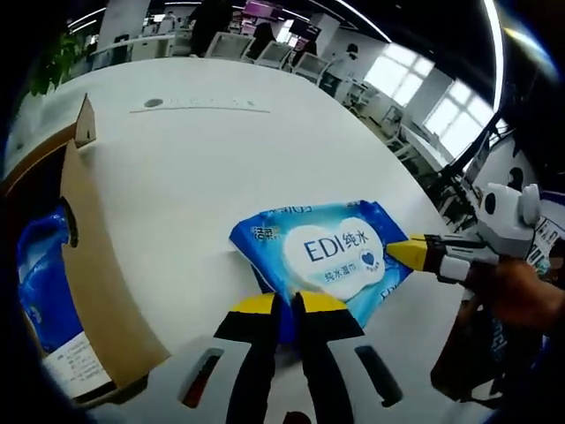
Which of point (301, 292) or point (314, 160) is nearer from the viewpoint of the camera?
point (301, 292)

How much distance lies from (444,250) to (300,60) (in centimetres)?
303.6

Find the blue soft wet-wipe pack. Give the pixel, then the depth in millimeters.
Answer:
(327, 256), 136 millimeters

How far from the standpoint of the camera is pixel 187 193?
6.91 inches

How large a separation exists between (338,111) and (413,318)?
648 mm

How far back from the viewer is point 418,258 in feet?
0.490

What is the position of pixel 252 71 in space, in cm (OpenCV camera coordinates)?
(-14.3, -54.3, 57.6)

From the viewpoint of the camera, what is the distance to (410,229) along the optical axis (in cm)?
30.4

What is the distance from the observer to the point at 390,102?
3585 millimetres

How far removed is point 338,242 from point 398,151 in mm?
2060

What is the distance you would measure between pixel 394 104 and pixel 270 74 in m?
4.449

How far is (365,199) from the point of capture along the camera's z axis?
29.6cm

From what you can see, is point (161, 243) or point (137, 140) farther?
point (137, 140)

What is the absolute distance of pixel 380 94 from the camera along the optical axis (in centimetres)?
367.1

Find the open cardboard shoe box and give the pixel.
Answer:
(84, 266)

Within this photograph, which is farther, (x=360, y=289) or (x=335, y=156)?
(x=335, y=156)

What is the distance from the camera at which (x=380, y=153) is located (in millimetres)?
486

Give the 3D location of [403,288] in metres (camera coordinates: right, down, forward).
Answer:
(0.160, 0.109, 0.209)

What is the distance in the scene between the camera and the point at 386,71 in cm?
356.7
